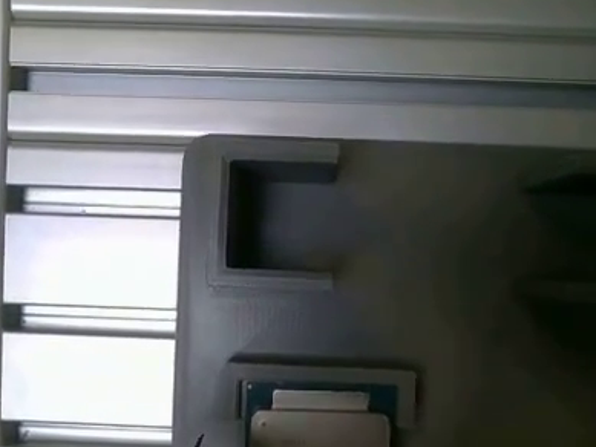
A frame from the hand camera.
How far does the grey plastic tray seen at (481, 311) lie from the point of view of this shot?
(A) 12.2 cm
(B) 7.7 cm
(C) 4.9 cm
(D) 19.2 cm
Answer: (D) 19.2 cm
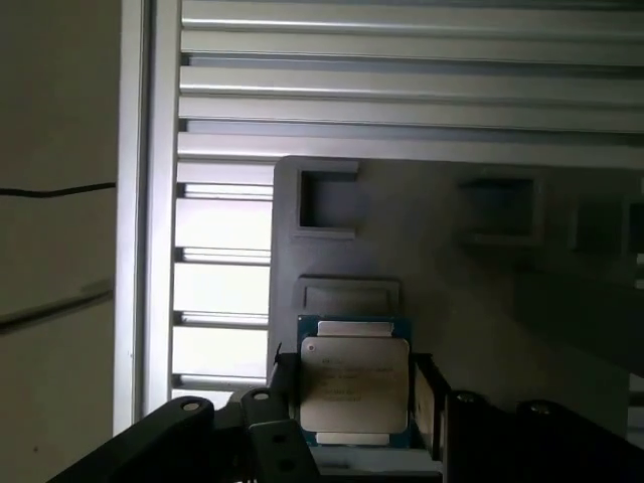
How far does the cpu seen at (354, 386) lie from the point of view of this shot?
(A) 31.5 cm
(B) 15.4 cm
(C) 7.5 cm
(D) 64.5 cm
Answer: (B) 15.4 cm
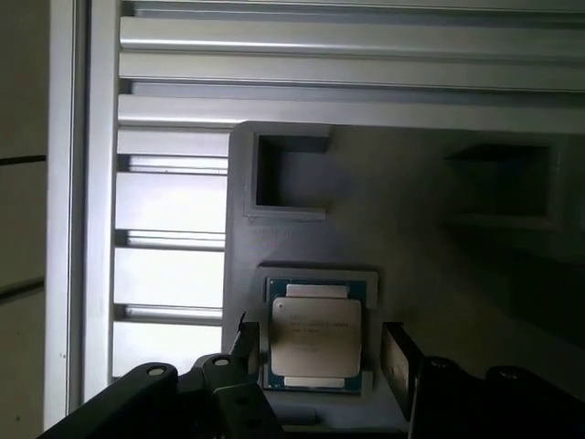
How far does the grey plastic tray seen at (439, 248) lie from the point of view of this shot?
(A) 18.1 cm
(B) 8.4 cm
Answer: (A) 18.1 cm
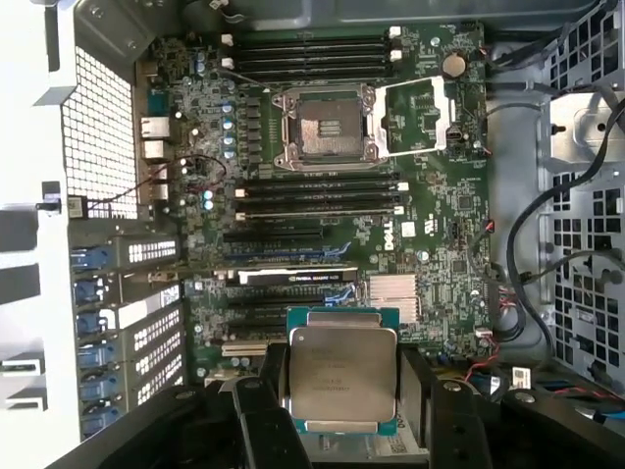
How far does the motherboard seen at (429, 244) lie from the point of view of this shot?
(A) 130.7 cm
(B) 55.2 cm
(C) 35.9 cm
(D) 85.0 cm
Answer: (C) 35.9 cm
